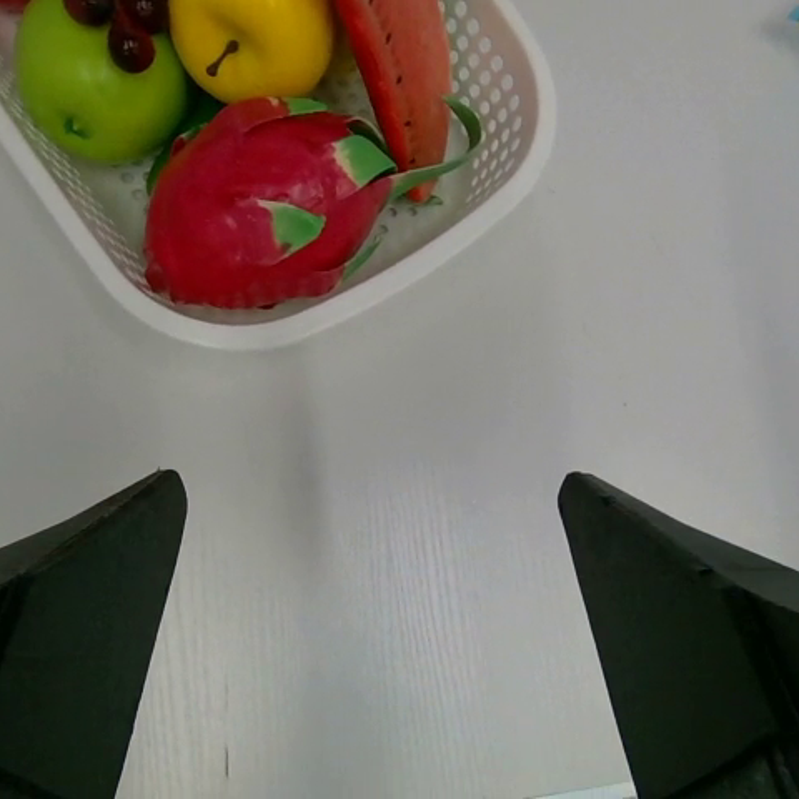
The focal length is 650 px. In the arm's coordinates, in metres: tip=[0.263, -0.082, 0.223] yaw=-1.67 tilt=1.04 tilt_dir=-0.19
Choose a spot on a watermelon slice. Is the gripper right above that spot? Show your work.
Watermelon slice: pixel (400, 42)
Going straight down, the gripper lands at: (322, 504)
Error right in the image ≈ 0.026 m
Error up in the image ≈ 0.216 m
Image right, in the arm's axes = (cos(yaw), sin(yaw)) = (cos(-1.67), sin(-1.67)) = (-0.099, -0.995)
Image up, in the arm's axes = (-sin(yaw), cos(yaw)) = (0.995, -0.099)
Move = error right × image right + error up × image up = 0.026 × (-0.099, -0.995) + 0.216 × (0.995, -0.099) = (0.212, -0.047) m
Goal = tip + move = (0.263, -0.082) + (0.212, -0.047) = (0.475, -0.129) m
Length of the move = √(0.212² + (-0.047)²) = 0.217 m
Lined up (within 0.02 m)? 0.217 ≥ 0.02, so no
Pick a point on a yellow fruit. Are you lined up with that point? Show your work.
Yellow fruit: pixel (243, 49)
Going straight down, the gripper lands at: (322, 504)
Error right in the image ≈ -0.046 m
Error up in the image ≈ 0.200 m
Image right, in the arm's axes = (cos(yaw), sin(yaw)) = (cos(-1.67), sin(-1.67)) = (-0.099, -0.995)
Image up, in the arm's axes = (-sin(yaw), cos(yaw)) = (0.995, -0.099)
Move = error right × image right + error up × image up = -0.046 × (-0.099, -0.995) + 0.200 × (0.995, -0.099) = (0.204, 0.026) m
Goal = tip + move = (0.263, -0.082) + (0.204, 0.026) = (0.467, -0.056) m
Length of the move = √(0.204² + 0.026²) = 0.206 m
Lined up (within 0.02 m)? 0.206 ≥ 0.02, so no
